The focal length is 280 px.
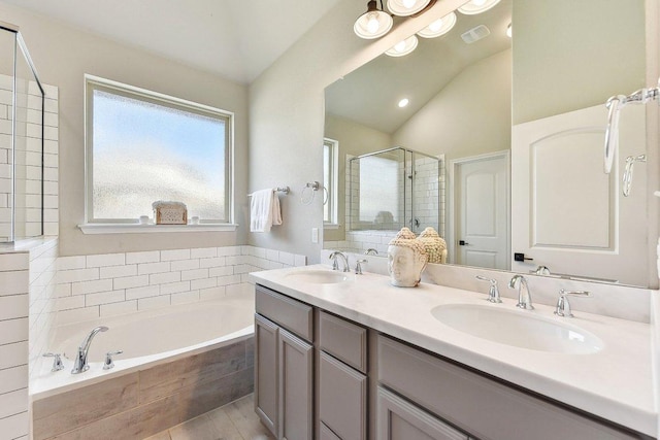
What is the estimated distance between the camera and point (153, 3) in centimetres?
217

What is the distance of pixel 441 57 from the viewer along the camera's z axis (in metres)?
1.43

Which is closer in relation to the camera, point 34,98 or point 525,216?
point 525,216

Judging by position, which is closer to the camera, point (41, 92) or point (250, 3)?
point (41, 92)

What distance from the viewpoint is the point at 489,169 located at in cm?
121

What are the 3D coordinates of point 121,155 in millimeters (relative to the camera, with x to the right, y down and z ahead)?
(-1737, -541, 2330)

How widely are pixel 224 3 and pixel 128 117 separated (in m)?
1.26

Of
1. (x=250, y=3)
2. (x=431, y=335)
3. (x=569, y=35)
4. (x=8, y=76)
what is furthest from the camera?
(x=250, y=3)

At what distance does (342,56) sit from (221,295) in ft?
7.80

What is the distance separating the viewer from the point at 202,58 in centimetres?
257

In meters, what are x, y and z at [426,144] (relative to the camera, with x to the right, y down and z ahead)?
(0.50, -0.39, 1.45)

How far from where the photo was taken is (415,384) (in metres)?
0.81

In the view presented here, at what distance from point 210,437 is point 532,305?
1782mm

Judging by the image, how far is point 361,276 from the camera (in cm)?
162

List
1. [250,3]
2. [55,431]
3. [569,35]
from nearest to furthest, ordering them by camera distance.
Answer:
1. [569,35]
2. [55,431]
3. [250,3]

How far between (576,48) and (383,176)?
0.96 meters

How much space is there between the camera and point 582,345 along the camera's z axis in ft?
2.55

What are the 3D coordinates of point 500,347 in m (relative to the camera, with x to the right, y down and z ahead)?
(0.42, 0.31, 0.69)

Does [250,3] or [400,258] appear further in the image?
[250,3]

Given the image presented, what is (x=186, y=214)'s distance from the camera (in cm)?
260

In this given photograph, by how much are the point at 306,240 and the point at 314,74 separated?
4.19 feet

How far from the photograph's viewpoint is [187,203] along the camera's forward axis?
2.68m

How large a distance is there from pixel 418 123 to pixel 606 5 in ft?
2.45
